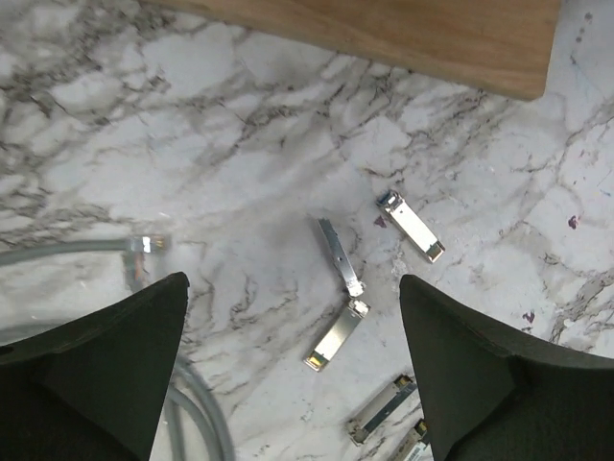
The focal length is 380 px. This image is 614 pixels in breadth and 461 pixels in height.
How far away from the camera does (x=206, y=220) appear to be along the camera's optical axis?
9.57 inches

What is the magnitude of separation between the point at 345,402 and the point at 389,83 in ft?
0.732

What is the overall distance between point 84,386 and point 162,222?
0.556 feet

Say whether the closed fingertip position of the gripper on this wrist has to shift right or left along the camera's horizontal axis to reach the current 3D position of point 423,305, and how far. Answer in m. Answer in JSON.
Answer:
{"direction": "right", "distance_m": 0.042}

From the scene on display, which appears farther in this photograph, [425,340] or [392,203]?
[392,203]

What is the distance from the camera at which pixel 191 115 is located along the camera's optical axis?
240 mm

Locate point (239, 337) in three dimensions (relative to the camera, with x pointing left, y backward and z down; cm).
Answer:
(4.7, -24.8, 6.7)

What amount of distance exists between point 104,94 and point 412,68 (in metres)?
0.202

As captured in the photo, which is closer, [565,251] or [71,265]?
[71,265]

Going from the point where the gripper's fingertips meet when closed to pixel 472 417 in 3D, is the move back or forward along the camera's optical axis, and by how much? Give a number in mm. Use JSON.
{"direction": "back", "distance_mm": 66}

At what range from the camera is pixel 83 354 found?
80mm

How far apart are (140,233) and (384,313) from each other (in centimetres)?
17.0

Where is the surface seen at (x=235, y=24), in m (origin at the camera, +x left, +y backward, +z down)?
(0.048, -0.241, -0.136)

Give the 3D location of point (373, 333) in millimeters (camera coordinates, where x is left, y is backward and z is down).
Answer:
(-44, -261, 68)

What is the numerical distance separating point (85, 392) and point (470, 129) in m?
0.273

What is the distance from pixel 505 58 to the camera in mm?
258

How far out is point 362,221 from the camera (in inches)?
10.17

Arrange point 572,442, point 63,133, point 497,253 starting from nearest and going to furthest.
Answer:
1. point 572,442
2. point 63,133
3. point 497,253

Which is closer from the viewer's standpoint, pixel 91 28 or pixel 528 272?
pixel 91 28

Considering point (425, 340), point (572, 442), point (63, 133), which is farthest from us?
point (63, 133)

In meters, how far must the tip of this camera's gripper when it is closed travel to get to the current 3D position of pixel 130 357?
0.065

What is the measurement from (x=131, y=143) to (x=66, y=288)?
9.9 centimetres

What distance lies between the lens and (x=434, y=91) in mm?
264

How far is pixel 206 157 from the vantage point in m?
0.242

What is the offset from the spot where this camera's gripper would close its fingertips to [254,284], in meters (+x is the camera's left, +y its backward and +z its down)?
(0.030, -0.099, 0.014)

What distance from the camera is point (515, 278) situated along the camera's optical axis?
27.6 cm

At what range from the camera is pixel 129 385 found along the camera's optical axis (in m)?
0.100
